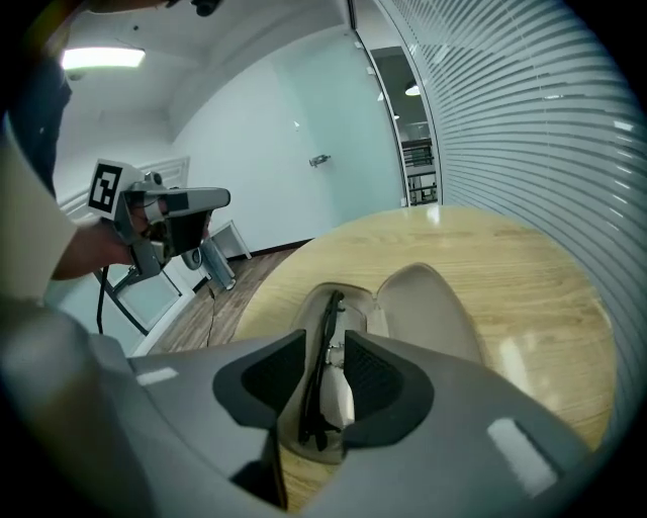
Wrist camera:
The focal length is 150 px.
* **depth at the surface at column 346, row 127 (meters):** 1.22
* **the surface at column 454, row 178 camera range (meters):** 0.49
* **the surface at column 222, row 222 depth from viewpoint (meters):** 2.25
